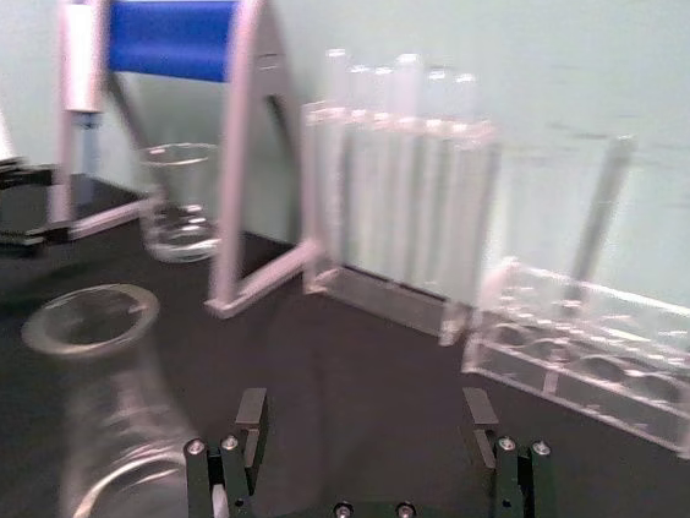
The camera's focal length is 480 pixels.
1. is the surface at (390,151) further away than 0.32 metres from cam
yes
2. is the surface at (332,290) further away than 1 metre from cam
no
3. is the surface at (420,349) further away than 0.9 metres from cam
no
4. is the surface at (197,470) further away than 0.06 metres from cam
yes
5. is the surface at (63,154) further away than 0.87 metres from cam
no
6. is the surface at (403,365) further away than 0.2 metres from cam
yes
